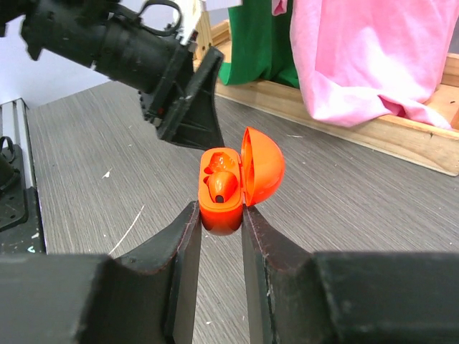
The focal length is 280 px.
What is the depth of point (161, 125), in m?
0.28
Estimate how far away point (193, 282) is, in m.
0.11
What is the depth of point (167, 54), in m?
0.26
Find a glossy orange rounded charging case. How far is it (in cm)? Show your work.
Position in the image: (234, 179)
Endpoints: (200, 211), (272, 139)
Size in the image = sqrt((272 - 200)^2 + (211 - 139)^2) = 102 px
Actual size: about 4.6 cm
Distance from the camera = focal length * actual size / size in the image = 280 * 4.6 / 102 = 12.6 cm
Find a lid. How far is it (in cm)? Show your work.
Position in the image: (263, 164)
Endpoints: (260, 131), (265, 199)
Size in the image = sqrt((265 - 260)^2 + (199 - 131)^2) = 68 px
Actual size: about 3.2 cm
Distance from the camera = focal length * actual size / size in the image = 280 * 3.2 / 68 = 13.2 cm
